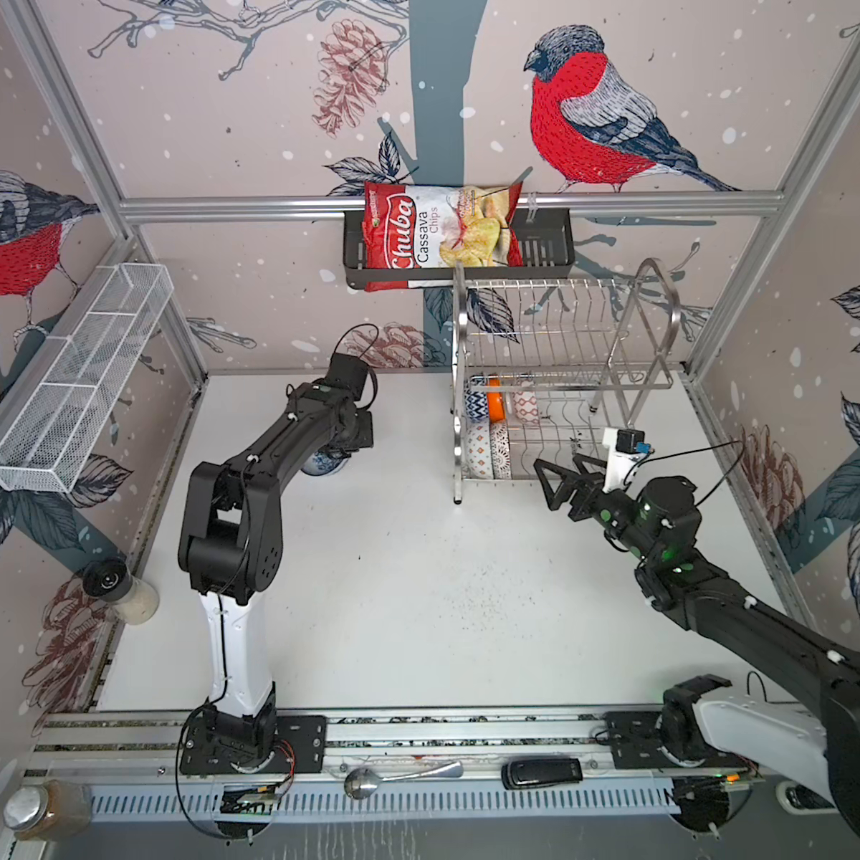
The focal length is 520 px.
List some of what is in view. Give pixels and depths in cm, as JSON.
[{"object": "orange plastic bowl", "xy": [497, 410], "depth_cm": 101.3}, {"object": "black remote device", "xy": [536, 772], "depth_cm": 68.3}]
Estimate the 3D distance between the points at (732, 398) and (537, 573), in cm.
62.4
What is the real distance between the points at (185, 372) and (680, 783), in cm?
122.9
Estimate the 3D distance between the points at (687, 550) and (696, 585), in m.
0.059
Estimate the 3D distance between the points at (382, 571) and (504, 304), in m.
0.637
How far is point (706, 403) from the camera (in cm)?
124.2
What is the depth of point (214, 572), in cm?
53.8
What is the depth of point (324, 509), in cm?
100.6
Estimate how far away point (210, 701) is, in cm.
63.9
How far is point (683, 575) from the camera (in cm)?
63.3
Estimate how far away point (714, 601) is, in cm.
57.7
